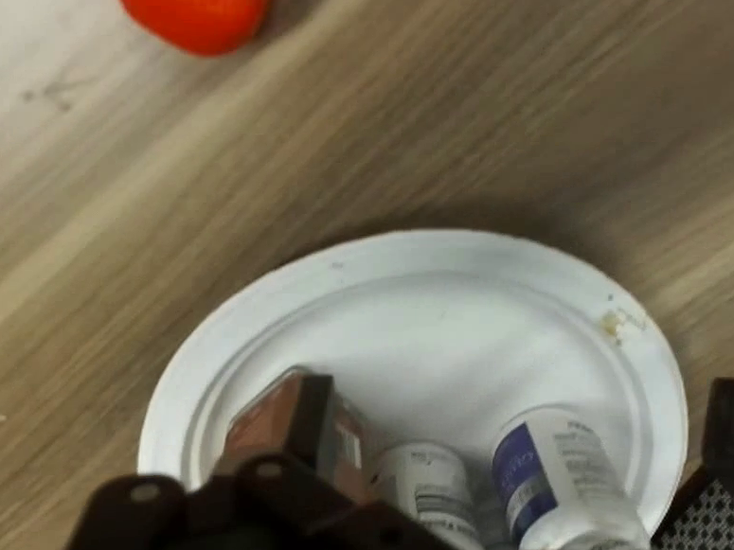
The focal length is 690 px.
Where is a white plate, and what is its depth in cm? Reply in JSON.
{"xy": [466, 328], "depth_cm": 26.9}
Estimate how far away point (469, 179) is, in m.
0.245
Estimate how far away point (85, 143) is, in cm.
23.1
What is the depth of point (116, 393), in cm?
27.5
